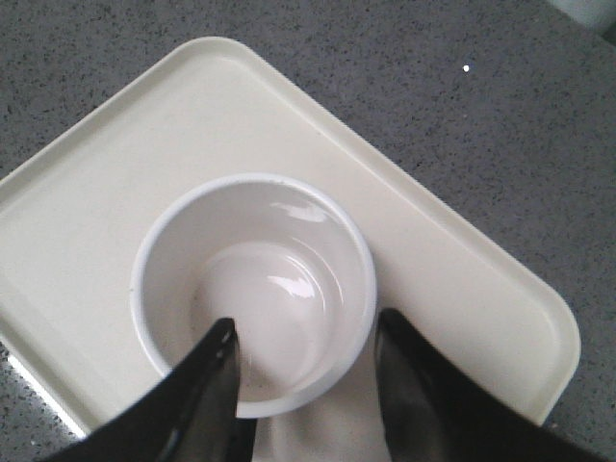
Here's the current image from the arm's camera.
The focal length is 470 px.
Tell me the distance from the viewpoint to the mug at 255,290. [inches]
It's 10.8in away.

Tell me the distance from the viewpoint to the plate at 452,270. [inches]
It's 11.3in away.

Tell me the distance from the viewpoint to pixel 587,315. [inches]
It's 11.3in away.

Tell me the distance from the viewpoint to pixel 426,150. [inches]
It's 12.5in away.

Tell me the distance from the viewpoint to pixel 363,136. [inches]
It's 12.5in away.

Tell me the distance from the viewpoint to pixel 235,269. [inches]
It's 10.9in away.

